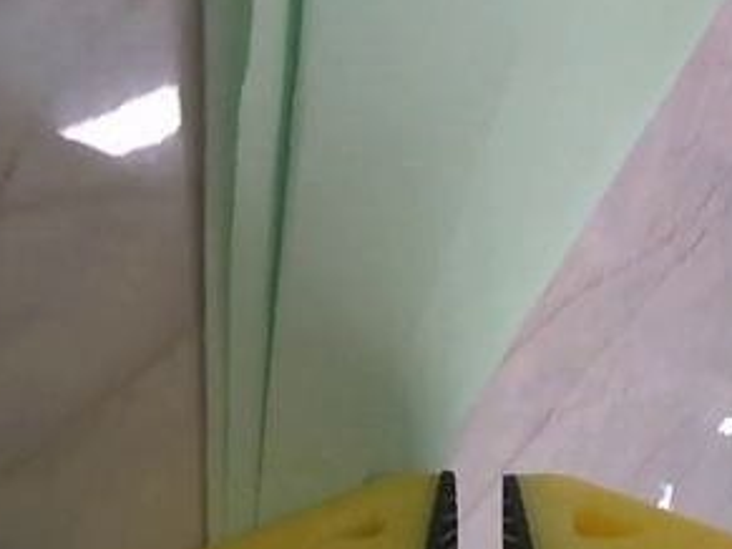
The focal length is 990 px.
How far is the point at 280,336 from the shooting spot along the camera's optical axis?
76 mm

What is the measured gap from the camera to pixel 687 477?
0.161 meters

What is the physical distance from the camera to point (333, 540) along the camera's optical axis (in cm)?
7.9

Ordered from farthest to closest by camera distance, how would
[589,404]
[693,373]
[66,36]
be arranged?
[693,373]
[589,404]
[66,36]

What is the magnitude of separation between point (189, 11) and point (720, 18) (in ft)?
0.237

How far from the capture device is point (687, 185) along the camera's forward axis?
11.9 cm

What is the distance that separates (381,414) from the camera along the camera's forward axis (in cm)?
8.9

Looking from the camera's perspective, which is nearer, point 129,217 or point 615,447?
point 129,217

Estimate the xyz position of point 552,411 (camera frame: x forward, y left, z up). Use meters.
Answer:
(0.115, -0.022, -0.016)

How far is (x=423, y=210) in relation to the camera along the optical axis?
8.2 centimetres

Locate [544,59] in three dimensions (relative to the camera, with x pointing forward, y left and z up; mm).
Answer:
(86, -16, 19)

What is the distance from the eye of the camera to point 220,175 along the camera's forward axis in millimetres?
65

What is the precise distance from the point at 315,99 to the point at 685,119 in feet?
0.194

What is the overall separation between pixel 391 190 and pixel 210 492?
2.6 cm

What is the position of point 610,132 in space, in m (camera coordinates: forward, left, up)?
(0.099, -0.025, 0.015)

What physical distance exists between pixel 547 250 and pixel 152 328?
0.046 metres

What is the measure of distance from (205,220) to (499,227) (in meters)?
0.034

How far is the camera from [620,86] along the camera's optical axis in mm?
97

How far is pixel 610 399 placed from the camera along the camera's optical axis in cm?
12.5

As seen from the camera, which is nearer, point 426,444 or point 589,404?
point 426,444

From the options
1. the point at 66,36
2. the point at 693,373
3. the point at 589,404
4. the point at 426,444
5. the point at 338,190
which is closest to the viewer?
the point at 66,36

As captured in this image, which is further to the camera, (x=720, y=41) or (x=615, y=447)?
(x=615, y=447)
